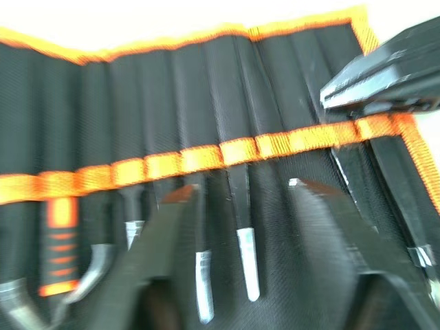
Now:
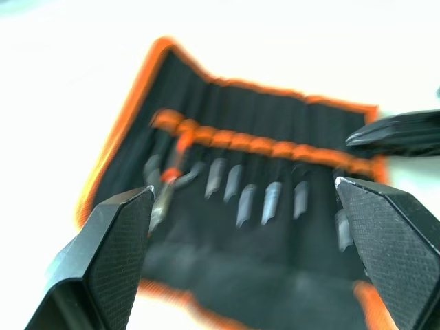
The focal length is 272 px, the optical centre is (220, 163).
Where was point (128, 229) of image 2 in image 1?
on the gripper
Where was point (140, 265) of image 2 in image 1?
on the gripper
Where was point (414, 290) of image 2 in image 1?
on the gripper
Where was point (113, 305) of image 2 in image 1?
on the gripper
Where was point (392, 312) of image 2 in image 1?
on the gripper
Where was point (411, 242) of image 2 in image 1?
on the gripper
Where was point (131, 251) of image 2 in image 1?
on the gripper
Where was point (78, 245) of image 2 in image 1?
on the gripper
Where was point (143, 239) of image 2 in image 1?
on the gripper
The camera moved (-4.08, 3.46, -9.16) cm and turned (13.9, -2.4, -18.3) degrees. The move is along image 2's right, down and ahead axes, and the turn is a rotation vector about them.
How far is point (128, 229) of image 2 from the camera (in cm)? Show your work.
In image 1: it moves with the camera, so can't triangulate
Depth by eye: about 7.6 cm
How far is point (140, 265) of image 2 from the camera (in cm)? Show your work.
In image 1: it moves with the camera, so can't triangulate
Depth by eye: about 8.9 cm
